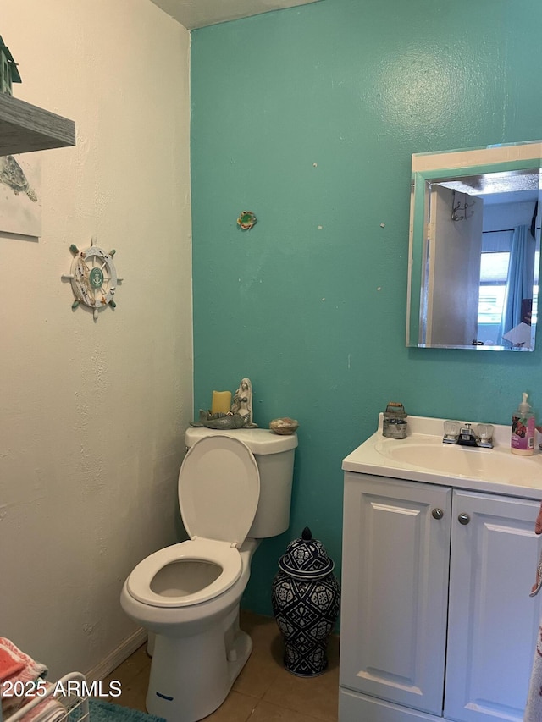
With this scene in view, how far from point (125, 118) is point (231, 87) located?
50cm

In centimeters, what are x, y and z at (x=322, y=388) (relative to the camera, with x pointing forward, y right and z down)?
(214, 20, 11)

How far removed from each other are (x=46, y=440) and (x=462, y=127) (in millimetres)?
1693

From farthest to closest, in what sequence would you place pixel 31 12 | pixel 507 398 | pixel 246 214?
pixel 246 214
pixel 507 398
pixel 31 12

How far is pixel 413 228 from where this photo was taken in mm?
1909

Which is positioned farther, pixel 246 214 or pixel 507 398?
pixel 246 214

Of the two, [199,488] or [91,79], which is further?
[199,488]

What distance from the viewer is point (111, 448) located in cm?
193

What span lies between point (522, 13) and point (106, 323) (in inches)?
66.2

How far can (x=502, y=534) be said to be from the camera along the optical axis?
145cm

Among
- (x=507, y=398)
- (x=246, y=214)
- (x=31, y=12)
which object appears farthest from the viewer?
(x=246, y=214)

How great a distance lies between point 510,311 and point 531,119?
2.00 ft

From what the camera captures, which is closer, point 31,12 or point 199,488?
point 31,12

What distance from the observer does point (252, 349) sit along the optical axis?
225cm

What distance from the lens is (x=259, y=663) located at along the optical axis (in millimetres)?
2018

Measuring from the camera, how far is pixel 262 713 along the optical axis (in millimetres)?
1778

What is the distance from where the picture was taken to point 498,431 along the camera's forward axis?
6.01 feet

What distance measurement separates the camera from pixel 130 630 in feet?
6.80

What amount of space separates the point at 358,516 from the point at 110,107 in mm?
1576

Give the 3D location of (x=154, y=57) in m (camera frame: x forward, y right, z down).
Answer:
(2.06, -0.44, -1.15)

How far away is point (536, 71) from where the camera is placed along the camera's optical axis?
1719mm

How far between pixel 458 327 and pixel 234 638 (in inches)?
55.8

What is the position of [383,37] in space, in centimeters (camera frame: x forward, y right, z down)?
(192, 39, -114)
